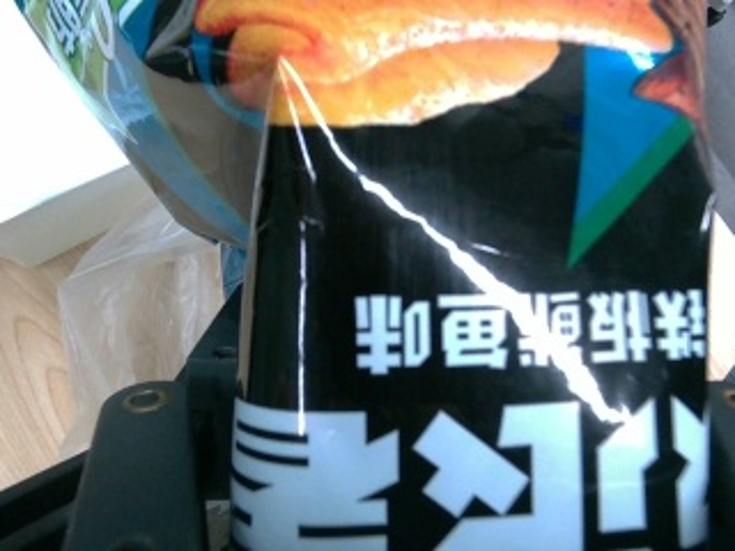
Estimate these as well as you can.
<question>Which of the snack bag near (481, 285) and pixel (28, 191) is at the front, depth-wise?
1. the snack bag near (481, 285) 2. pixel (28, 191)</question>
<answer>1.</answer>
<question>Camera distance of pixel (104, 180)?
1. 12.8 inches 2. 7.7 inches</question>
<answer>2.</answer>
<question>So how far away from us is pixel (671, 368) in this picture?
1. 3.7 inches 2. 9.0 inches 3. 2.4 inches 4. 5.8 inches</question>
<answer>3.</answer>
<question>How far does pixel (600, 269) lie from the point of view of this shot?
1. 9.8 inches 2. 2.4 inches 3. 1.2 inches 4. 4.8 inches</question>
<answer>2.</answer>
